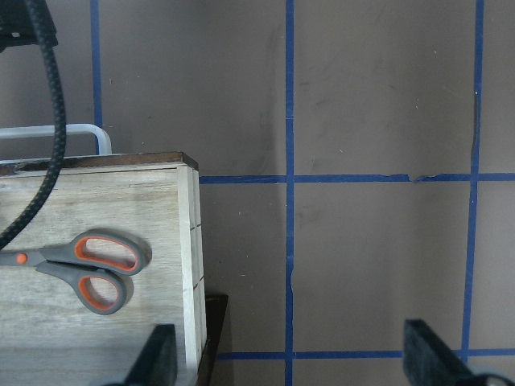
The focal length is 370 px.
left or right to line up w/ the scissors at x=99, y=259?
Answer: Left.
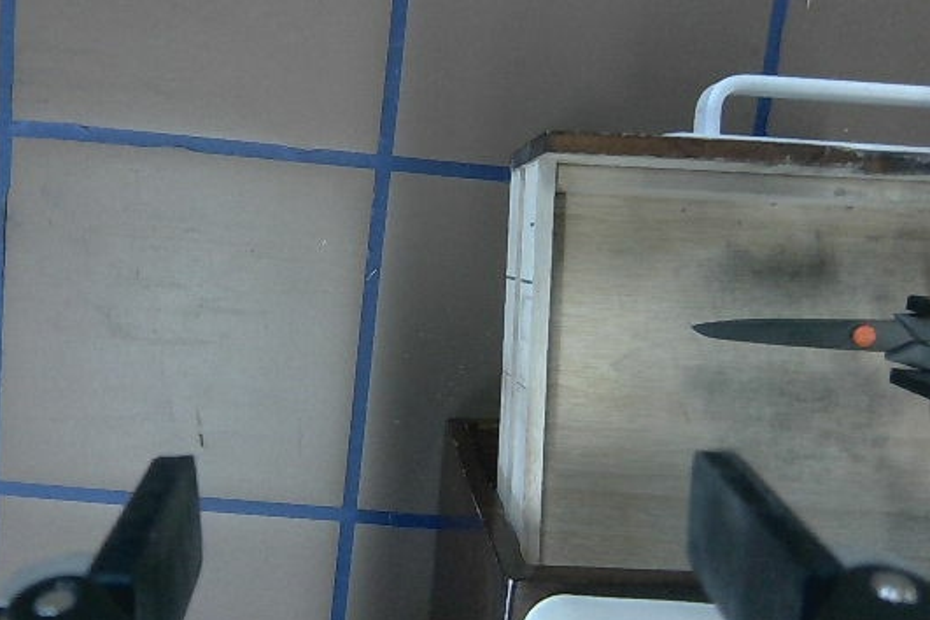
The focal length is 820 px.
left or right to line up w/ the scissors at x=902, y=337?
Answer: Right.
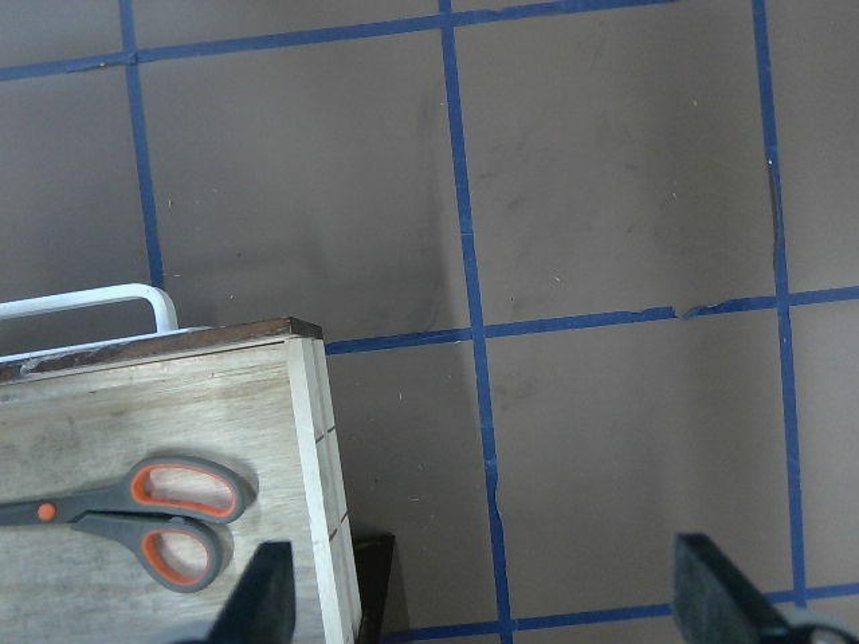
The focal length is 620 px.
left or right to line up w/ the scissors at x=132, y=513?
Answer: Left.
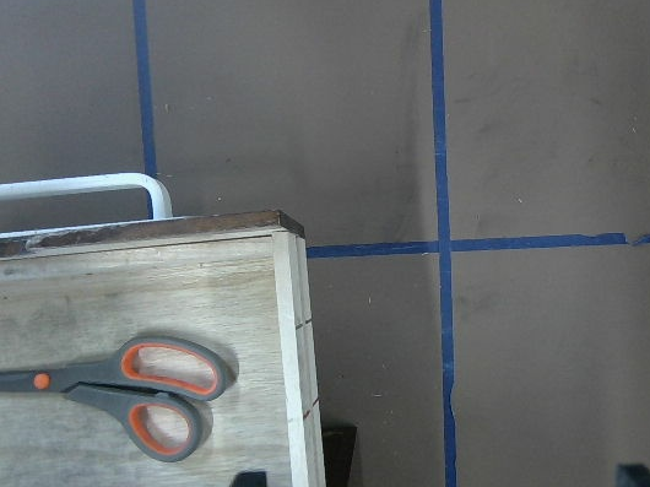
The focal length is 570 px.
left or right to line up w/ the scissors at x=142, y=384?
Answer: Left.
